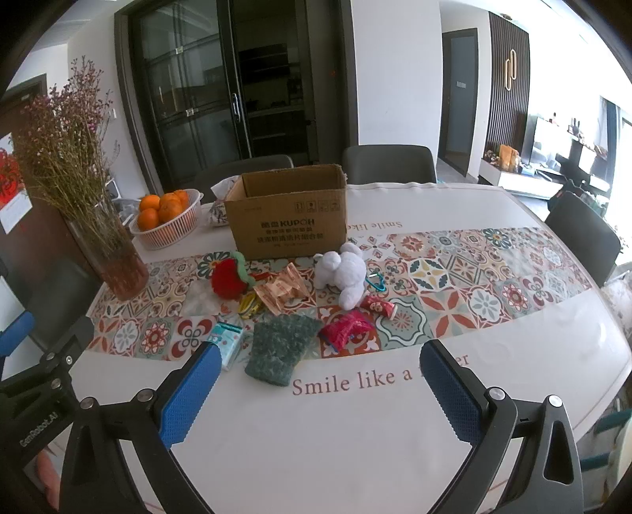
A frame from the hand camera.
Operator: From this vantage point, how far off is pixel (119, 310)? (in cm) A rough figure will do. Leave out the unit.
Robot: 44
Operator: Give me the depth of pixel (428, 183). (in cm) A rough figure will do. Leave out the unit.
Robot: 78
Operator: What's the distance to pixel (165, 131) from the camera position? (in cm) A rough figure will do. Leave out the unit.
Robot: 129
